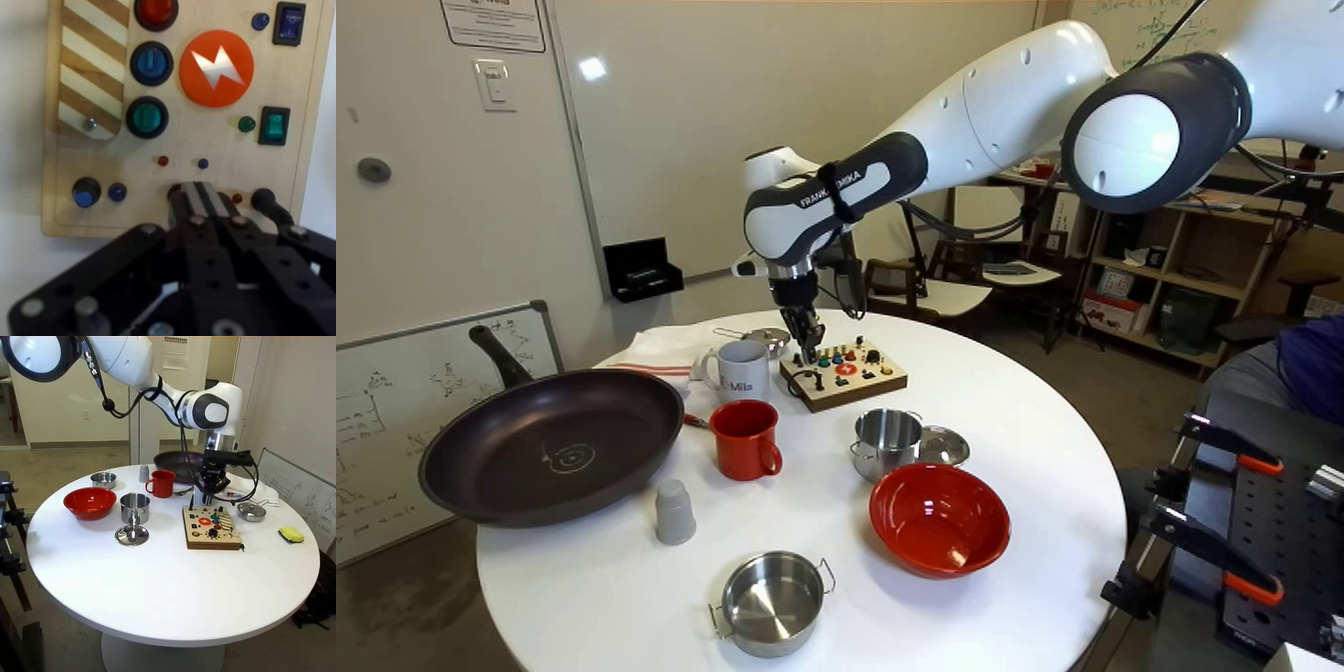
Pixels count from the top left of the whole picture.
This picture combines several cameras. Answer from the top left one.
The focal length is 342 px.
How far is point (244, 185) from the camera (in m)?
0.195
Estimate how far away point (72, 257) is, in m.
0.223
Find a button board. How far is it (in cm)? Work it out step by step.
Pixel: (187, 125)
Opposite edges: (44, 118), (316, 118)
Span in the image = 316 − 44 = 272 px
Actual span ≈ 14.8 cm
Depth = focal length × actual span ÷ span in the image = 342 × 14.8 ÷ 272 = 18.6 cm
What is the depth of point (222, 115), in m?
0.186
